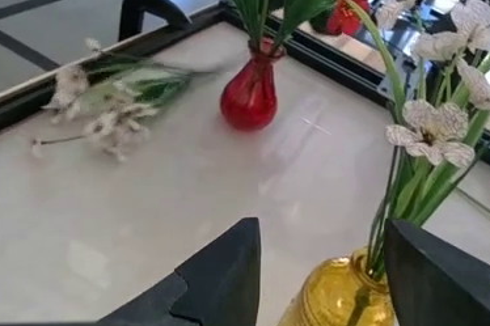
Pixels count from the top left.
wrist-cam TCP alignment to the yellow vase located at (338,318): right: 2 centimetres, then down: 12 centimetres
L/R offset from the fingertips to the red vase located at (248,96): left: 5 centimetres
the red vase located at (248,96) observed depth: 48 centimetres
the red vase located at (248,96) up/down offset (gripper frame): down: 4 centimetres
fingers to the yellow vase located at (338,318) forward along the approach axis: 12 centimetres
